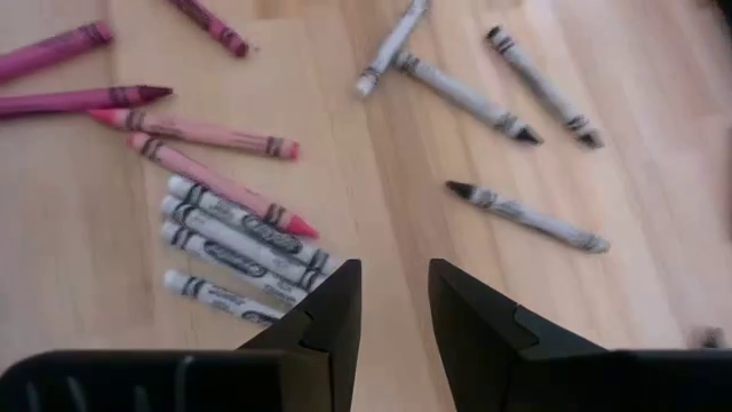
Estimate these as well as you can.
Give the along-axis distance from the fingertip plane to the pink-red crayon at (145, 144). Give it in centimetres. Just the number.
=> 6.4
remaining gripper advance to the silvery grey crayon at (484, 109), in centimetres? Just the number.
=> 11.1
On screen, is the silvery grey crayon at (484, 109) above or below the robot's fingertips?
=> above
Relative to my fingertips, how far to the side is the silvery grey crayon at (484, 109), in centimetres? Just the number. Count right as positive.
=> +5.4
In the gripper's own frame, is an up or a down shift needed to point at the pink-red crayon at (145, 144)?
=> up
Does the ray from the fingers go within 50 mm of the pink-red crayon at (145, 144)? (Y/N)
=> N
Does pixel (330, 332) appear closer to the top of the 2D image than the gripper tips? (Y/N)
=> N
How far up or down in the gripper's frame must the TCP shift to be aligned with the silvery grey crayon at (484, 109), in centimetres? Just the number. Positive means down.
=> -3.5
